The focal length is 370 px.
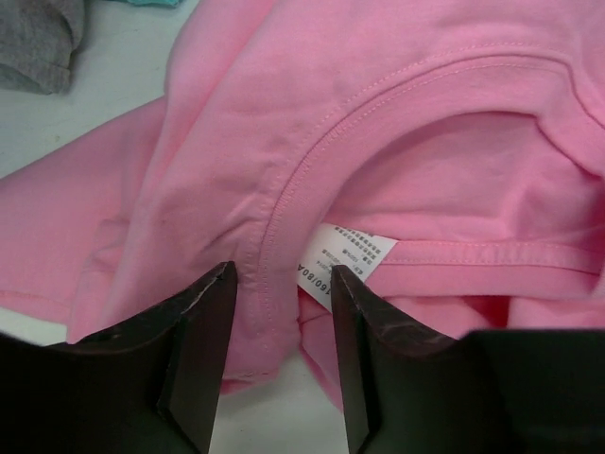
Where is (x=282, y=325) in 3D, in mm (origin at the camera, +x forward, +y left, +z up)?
(153, 5, -39)

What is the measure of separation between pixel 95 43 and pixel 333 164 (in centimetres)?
16.1

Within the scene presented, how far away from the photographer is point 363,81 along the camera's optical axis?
0.122 meters

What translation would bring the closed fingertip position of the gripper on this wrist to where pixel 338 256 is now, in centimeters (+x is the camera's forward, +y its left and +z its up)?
(0.8, -2.4, 0.6)

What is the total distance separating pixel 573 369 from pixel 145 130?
0.194m

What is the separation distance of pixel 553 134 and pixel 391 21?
7.7 cm

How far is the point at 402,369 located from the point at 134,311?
0.380ft

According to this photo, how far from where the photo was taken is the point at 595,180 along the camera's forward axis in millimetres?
145

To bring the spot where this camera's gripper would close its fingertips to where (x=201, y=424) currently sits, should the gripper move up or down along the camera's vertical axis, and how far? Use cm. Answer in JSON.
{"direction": "down", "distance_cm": 3.7}

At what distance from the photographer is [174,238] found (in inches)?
5.33

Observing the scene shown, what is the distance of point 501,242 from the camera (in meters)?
0.152

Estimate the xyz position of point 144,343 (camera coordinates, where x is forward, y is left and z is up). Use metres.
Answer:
(0.070, 0.029, -0.021)

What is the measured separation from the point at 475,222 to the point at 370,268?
4.8 cm

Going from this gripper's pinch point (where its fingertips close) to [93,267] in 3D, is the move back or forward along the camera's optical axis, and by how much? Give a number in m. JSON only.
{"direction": "forward", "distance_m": 0.039}

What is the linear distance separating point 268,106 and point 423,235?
3.25 inches

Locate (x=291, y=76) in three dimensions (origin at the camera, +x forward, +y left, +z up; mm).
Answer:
(123, 1, 51)

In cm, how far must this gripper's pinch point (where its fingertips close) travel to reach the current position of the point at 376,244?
4.2

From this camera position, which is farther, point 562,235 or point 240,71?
point 562,235

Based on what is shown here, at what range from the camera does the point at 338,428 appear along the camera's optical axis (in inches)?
7.21

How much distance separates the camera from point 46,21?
0.560 ft

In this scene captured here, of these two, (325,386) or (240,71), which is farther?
(325,386)

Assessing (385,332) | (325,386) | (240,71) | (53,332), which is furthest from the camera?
(53,332)

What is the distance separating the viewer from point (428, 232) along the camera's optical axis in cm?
15.5

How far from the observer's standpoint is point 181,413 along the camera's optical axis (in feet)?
0.281

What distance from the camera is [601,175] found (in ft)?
0.472

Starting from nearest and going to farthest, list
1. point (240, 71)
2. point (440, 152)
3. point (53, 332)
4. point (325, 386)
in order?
point (240, 71), point (440, 152), point (325, 386), point (53, 332)

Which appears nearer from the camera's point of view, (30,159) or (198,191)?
(198,191)
